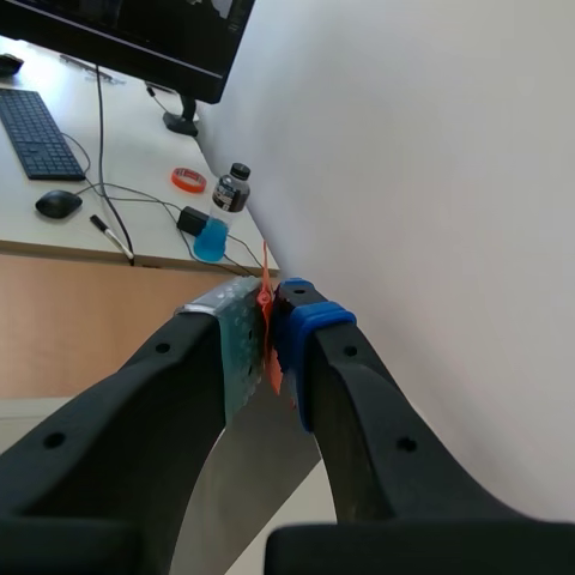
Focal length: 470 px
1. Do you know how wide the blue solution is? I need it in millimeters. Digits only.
63
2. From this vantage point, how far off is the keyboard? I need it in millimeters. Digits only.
1005
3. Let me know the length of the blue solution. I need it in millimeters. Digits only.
96
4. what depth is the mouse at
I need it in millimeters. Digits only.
896
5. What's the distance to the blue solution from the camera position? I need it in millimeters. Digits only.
1004
